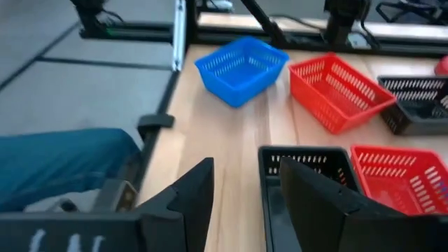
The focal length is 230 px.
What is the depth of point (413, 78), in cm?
40.4
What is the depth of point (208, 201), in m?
0.087
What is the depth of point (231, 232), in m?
0.277
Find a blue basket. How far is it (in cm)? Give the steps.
Position in the image: (240, 69)
Edge pixels: (207, 89), (278, 50)
Size in pixels = sqrt((278 - 207)^2 + (89 - 50)^2) = 81 px
Physical size ≈ 15.7 cm
Depth = focal length * physical size / size in pixels = 230 * 15.7 / 81 = 44.6 cm
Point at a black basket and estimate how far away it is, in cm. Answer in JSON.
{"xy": [403, 116], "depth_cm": 35.3}
